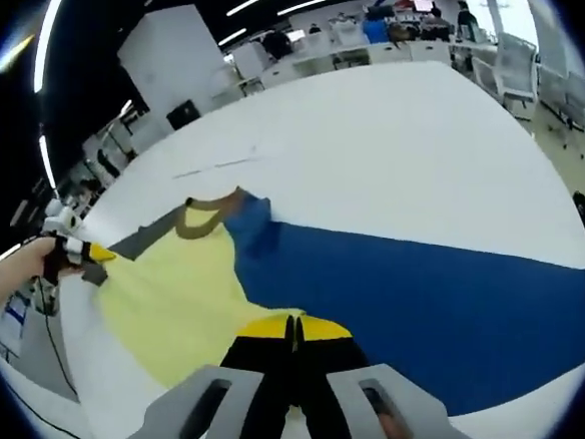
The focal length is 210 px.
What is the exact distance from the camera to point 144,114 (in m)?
2.587

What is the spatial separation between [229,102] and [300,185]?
2.883 metres

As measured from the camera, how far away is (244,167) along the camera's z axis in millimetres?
326

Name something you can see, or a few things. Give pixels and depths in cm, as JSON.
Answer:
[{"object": "blue sleeve", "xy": [251, 224], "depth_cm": 20.6}]

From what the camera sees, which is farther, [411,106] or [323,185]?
[411,106]

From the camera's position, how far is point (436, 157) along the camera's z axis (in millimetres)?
188

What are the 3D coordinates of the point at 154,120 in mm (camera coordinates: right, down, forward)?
(-2241, -1613, 2651)

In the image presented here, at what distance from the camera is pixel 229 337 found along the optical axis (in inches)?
5.16

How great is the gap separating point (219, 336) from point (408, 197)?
0.634 feet

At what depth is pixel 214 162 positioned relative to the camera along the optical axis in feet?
1.313

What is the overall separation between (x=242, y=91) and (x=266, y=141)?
271.9cm

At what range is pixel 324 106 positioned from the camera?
39.6cm

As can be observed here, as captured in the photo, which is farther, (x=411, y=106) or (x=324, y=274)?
(x=411, y=106)

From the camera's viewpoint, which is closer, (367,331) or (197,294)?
(367,331)

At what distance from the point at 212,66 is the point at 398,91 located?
3.205 meters

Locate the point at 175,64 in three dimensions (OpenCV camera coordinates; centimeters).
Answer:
(-162.3, -215.2, 202.2)

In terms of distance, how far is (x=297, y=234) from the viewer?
7.26 inches

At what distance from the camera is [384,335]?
105 mm
